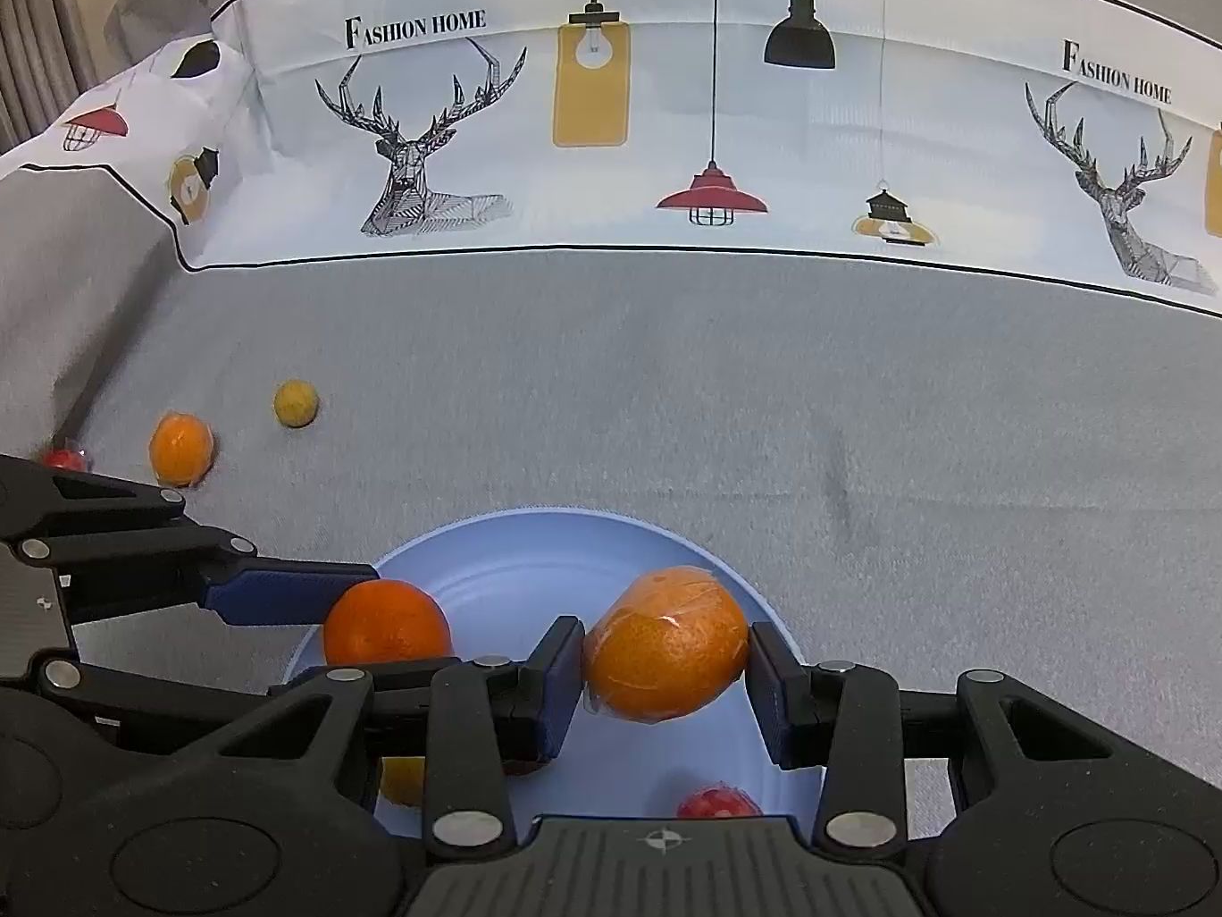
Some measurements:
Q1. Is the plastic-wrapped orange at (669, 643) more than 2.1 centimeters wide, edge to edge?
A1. yes

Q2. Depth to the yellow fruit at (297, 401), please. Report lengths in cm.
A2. Close to 33.3 centimeters.

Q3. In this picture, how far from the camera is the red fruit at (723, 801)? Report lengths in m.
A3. Roughly 0.194 meters.

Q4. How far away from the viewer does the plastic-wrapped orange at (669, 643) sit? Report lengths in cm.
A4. 12.9 centimeters from the camera.

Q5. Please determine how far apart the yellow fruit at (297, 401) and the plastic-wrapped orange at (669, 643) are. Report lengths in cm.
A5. The distance is about 29.9 centimeters.

